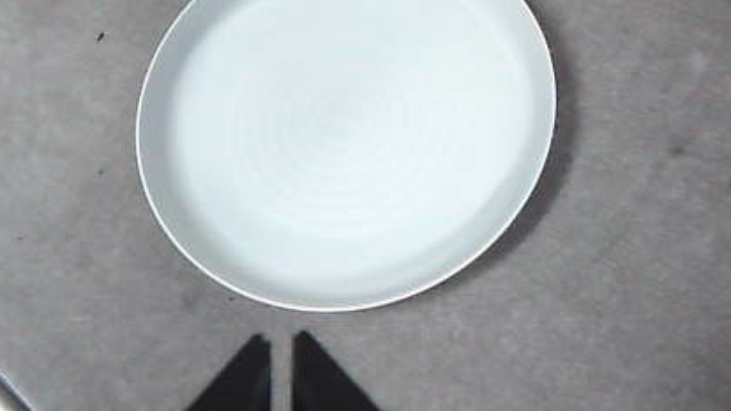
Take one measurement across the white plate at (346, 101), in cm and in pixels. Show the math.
Actual span ≈ 18.5 cm
Edge pixels: (138, 117), (553, 117)
Apparent span = 553 − 138 = 415 px
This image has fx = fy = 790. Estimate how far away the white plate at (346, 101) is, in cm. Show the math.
Distance = focal length × actual span / apparent span = 790 × 18.5 / 415 = 35.2 cm
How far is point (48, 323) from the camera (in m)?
0.368
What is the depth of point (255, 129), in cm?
37.1
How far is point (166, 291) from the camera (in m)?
0.358
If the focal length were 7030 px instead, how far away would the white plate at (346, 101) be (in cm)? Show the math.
Distance = focal length × actual span / apparent span = 7030 × 18.5 / 415 = 313.4 cm
